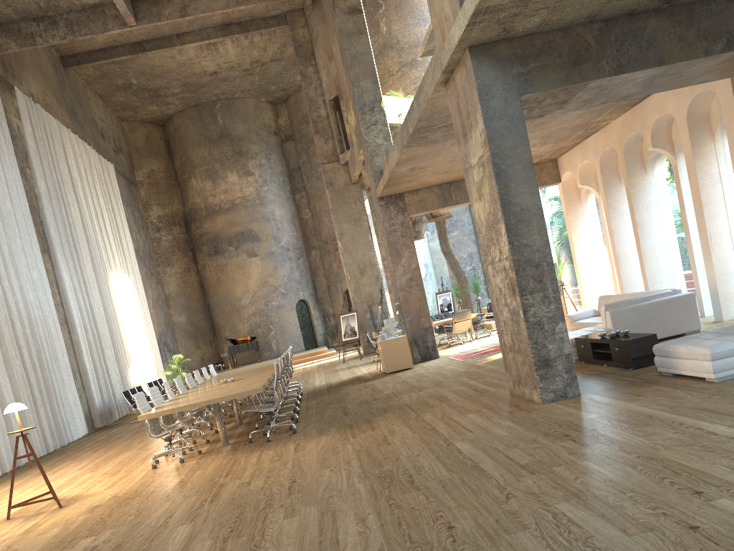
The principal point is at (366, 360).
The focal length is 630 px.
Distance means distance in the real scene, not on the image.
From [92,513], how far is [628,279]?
1086cm

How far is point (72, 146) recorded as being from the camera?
737 inches

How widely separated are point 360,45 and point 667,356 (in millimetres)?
10608

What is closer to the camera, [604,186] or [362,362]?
[604,186]

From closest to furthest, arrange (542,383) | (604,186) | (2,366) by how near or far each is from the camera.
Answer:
(542,383)
(2,366)
(604,186)

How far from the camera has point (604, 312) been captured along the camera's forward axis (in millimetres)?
9413

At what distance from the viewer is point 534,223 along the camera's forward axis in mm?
6735

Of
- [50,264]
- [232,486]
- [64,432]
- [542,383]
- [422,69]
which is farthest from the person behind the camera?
[422,69]

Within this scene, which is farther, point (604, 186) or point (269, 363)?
point (269, 363)

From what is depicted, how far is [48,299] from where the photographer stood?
14405mm

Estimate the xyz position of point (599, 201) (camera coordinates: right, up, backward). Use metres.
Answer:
(5.09, 3.47, -13.79)

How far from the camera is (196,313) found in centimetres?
2812

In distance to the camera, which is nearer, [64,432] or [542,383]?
[542,383]

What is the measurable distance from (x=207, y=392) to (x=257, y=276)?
18514mm

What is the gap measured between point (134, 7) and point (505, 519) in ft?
48.9

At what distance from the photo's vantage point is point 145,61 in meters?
21.8

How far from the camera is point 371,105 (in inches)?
554

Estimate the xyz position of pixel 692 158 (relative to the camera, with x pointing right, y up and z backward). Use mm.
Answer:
(5061, 3151, -9807)

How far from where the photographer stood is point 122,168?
2487 cm

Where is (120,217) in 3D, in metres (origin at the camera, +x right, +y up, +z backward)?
(-8.67, 5.03, -22.18)

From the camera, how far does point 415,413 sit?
8065 millimetres

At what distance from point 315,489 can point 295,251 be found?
77.8ft

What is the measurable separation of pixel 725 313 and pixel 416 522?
26.8 ft
